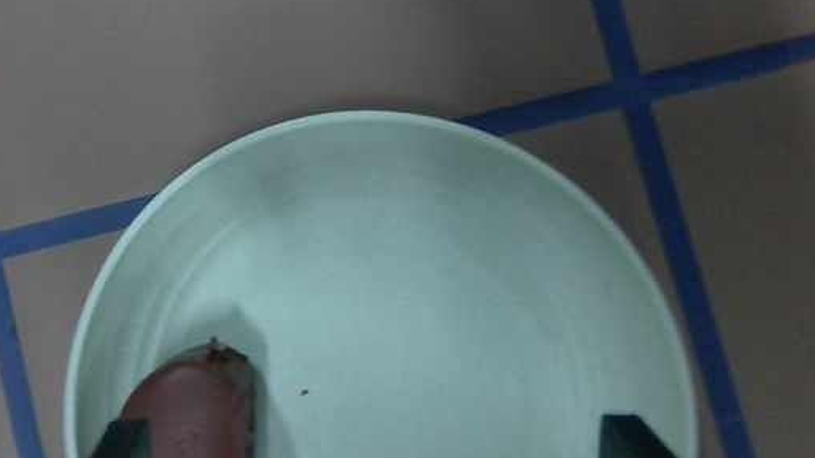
Looking through the camera, the pale green plate at x=440, y=310 is about 25 cm away.
In the left-right direction, the pale green plate at x=440, y=310 is displaced from the claw by 3 cm right.
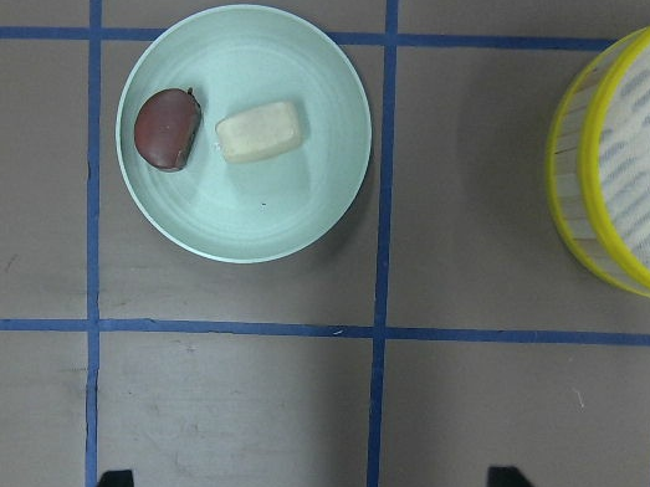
Looking through the camera, the pale green plate at x=242, y=56 is about 47 cm away.
In the left-right direction, the pale green plate at x=242, y=56 is displaced from the claw by 3 cm left.
